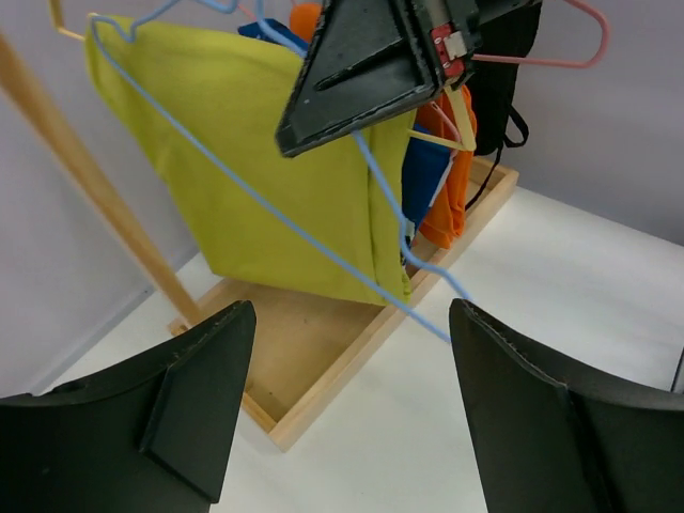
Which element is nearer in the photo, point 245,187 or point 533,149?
point 245,187

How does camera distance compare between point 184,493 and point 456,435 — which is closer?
point 184,493

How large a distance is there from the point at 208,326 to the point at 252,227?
0.345 meters

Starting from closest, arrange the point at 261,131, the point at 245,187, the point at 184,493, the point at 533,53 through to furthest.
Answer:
1. the point at 184,493
2. the point at 261,131
3. the point at 245,187
4. the point at 533,53

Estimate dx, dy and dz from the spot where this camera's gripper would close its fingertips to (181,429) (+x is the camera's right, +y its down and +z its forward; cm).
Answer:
(-3.6, 1.7, -6.1)

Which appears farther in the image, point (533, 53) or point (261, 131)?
point (533, 53)

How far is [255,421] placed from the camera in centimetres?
49.2

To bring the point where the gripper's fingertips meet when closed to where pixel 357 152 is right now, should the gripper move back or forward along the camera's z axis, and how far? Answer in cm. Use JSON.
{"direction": "forward", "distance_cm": 16.4}

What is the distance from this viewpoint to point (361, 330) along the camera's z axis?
604 millimetres

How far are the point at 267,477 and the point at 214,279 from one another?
1.067 ft

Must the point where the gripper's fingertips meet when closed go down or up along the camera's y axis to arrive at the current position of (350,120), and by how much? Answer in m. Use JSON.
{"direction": "up", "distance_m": 0.084}

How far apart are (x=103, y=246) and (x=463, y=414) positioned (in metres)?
0.557

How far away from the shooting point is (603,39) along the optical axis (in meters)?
0.554

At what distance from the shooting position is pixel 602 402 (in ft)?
0.194

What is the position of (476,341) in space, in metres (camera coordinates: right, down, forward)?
(0.036, 0.023, 0.116)

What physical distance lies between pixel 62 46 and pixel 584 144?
746 millimetres

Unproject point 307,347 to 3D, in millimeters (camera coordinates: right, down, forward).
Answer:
(-57, 129, 596)

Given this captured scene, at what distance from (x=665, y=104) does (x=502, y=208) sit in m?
0.264

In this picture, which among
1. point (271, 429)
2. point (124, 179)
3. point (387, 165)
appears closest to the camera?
point (387, 165)

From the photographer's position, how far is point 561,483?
0.229 ft

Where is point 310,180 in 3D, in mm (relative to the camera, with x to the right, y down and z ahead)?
(-31, -65, 351)

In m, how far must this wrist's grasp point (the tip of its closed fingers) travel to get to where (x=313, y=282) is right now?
0.327

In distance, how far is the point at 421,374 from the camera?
0.562 m

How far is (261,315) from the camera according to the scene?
2.087 feet

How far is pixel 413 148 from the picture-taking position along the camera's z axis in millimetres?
373

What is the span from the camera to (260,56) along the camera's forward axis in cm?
30.6

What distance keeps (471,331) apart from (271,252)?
14.52 inches
